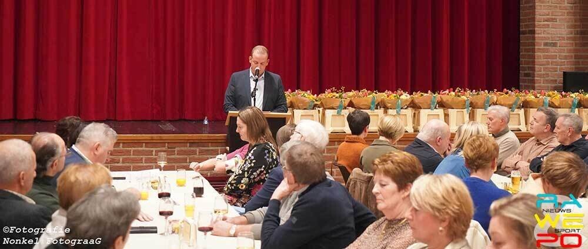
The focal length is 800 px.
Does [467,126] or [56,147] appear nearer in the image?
[56,147]

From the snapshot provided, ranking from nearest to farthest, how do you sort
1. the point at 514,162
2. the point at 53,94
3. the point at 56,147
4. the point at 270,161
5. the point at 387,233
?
the point at 387,233 → the point at 56,147 → the point at 270,161 → the point at 514,162 → the point at 53,94

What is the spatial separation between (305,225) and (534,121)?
3.88 meters

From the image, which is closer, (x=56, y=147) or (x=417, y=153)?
(x=56, y=147)

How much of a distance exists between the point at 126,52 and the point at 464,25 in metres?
5.39

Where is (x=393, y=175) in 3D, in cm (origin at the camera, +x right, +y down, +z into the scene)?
(43, 22, 348)

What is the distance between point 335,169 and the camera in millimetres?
9336

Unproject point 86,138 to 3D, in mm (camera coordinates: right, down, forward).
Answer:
(-1292, 88, 5012)

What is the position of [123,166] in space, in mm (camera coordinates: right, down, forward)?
(-1860, 455, 8758)

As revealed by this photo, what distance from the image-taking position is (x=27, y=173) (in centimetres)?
362

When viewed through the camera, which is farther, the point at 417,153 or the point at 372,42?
the point at 372,42

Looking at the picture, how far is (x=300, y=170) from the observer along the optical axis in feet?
12.3

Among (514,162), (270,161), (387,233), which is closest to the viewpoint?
(387,233)

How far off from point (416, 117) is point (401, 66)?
3.22 m

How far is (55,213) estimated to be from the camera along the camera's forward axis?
3244 millimetres

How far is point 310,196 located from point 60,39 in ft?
27.5

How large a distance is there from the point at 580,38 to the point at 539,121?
634 cm

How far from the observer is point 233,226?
4.14m

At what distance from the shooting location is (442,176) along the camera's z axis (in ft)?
9.75

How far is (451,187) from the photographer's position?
2.91 m

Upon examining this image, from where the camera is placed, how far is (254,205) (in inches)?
193

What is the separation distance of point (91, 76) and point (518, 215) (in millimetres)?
9426

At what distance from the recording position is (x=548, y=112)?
684 centimetres
